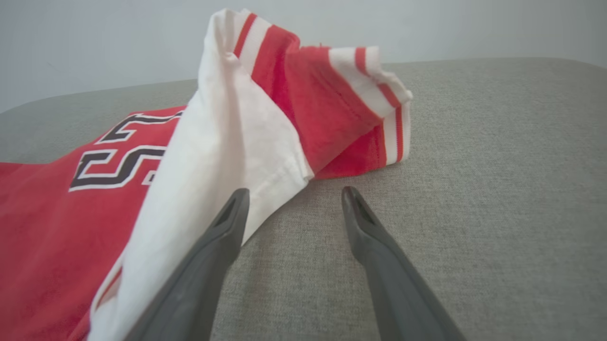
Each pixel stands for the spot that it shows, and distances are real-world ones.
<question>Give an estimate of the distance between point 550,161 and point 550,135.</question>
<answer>3.3 centimetres</answer>
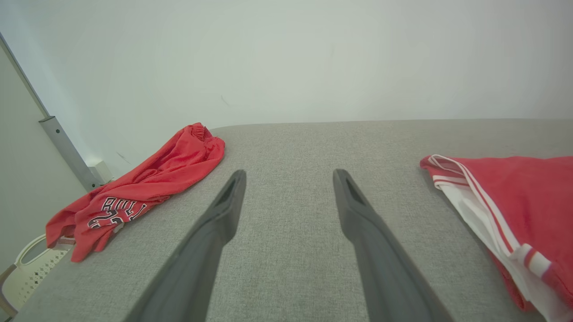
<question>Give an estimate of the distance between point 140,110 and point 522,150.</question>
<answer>93.1 centimetres</answer>
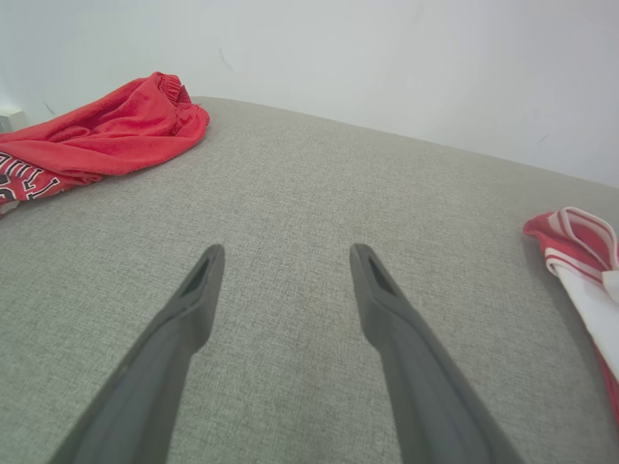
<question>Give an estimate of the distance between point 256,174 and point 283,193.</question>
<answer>3.5 centimetres</answer>
